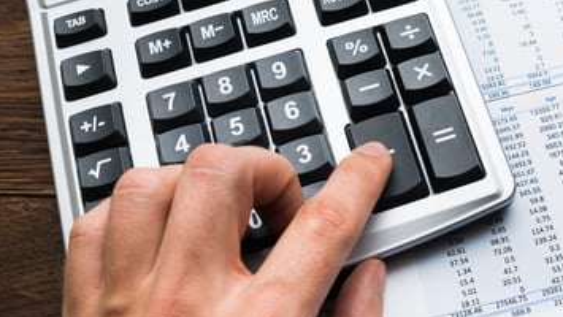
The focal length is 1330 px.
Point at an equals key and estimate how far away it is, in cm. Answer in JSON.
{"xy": [446, 143], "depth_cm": 45.2}
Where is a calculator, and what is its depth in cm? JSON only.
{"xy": [246, 8], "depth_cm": 48.1}
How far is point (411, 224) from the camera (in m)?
0.445
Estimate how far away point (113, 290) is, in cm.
40.9
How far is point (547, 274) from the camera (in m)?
0.454
